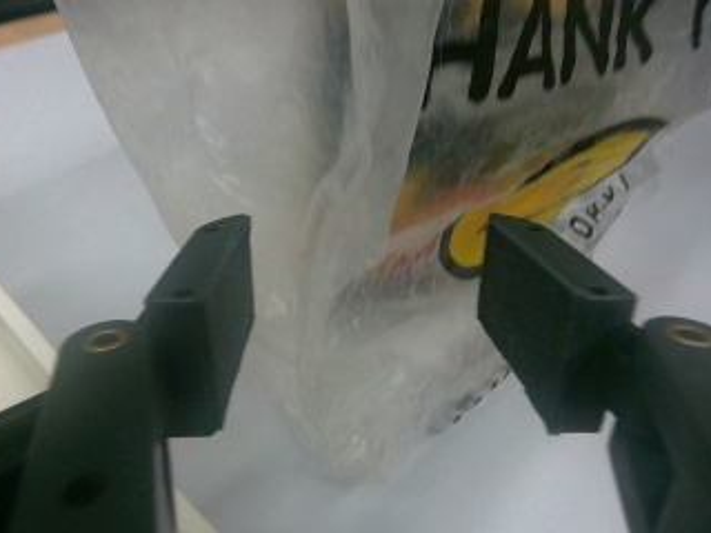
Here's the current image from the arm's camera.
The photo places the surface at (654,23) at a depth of 16.9 cm.
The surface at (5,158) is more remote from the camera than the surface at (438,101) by 12.0 cm.
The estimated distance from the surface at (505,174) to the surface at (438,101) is 5.1 cm.
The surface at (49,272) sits 22.0 cm from the camera.
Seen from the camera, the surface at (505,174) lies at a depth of 17.6 cm.
